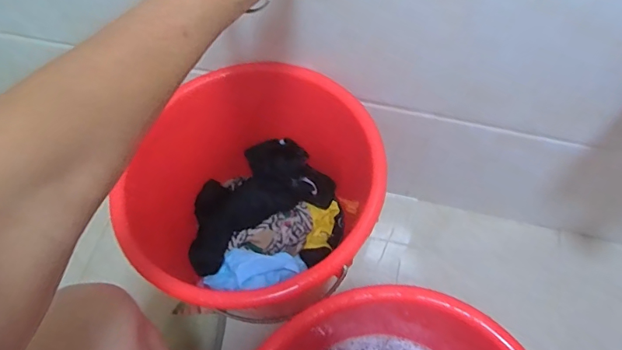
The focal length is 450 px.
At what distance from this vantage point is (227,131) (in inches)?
30.33

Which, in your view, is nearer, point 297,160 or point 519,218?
point 297,160

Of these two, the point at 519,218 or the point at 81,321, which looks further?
the point at 519,218

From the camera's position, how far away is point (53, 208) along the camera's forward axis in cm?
22.2

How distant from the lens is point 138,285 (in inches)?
34.58

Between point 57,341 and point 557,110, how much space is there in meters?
0.644

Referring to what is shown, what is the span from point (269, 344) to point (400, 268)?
0.474m

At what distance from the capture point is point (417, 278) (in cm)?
90.4

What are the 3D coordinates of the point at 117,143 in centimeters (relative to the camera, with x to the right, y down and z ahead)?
(-10.7, -1.7, 24.8)

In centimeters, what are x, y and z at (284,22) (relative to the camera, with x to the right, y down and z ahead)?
(-3.6, -20.7, 61.1)

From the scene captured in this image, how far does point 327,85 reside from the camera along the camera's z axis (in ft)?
2.160

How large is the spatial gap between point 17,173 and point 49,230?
0.031m

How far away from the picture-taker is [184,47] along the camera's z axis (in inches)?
10.81

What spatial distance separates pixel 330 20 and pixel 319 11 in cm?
1.9

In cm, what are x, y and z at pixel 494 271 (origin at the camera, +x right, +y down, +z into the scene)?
(37.7, 19.8, 92.1)

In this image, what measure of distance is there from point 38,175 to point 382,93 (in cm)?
53.9

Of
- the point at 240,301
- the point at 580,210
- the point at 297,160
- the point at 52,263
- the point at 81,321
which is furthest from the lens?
the point at 580,210

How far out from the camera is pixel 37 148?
215 millimetres

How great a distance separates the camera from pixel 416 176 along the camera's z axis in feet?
3.022

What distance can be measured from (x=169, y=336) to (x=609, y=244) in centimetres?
85.1

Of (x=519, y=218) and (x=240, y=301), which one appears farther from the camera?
(x=519, y=218)

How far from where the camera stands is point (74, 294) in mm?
401

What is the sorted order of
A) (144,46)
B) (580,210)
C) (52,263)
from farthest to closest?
(580,210) > (144,46) > (52,263)
